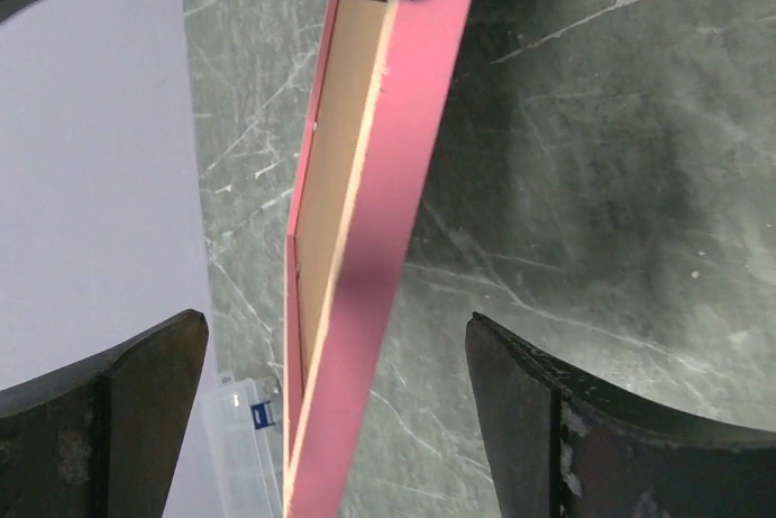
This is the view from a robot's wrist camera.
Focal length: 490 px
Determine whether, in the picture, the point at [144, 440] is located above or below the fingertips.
Below.
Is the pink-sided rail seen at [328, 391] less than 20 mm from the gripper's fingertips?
No.
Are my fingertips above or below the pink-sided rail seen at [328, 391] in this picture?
Above.
